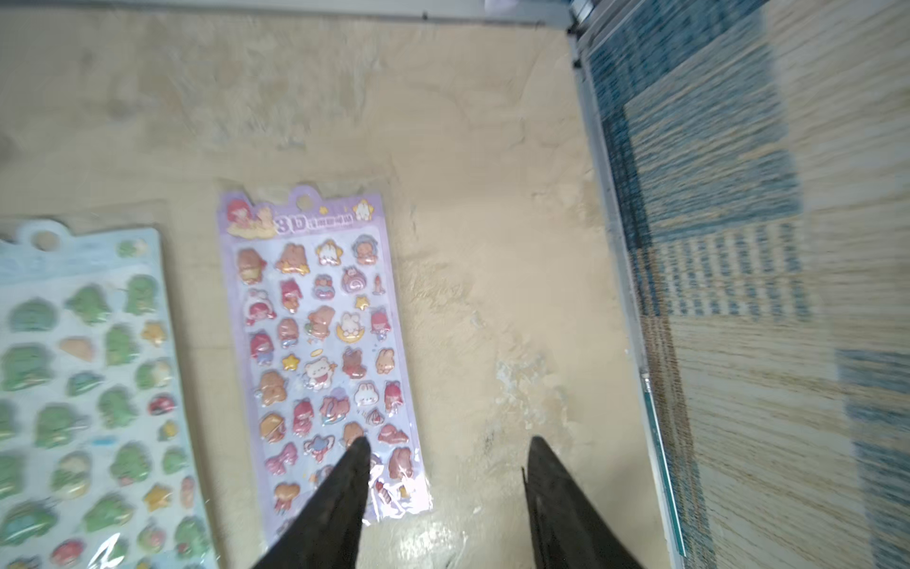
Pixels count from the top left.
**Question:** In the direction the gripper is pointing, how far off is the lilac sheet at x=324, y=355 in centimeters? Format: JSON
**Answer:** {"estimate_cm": 9.5}

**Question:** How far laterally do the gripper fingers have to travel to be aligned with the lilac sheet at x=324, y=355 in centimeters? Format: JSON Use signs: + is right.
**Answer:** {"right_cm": -7.8}

